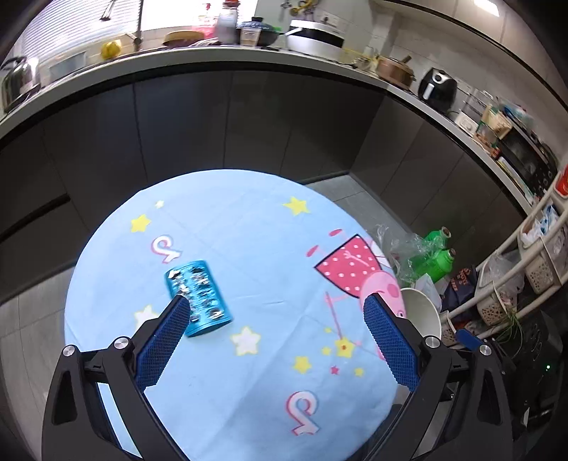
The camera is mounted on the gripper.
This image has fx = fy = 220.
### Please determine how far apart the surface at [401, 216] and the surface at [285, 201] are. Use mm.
about 1252 mm

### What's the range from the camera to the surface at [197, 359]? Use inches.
about 8.9 in

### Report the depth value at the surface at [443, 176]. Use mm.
about 971 mm

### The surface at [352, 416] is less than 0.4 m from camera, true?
yep

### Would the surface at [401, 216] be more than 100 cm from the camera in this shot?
yep

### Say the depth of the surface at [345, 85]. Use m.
about 0.880 m

